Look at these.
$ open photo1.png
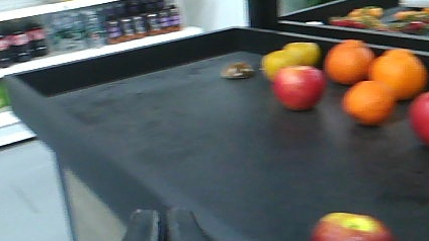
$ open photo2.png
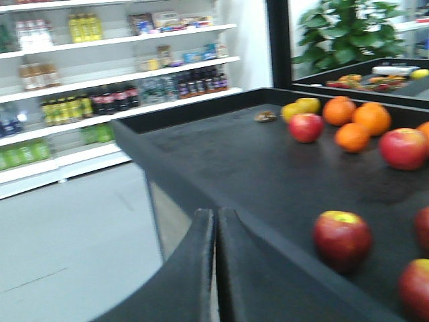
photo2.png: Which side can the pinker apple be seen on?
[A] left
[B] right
B
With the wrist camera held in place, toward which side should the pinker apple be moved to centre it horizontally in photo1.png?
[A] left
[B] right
A
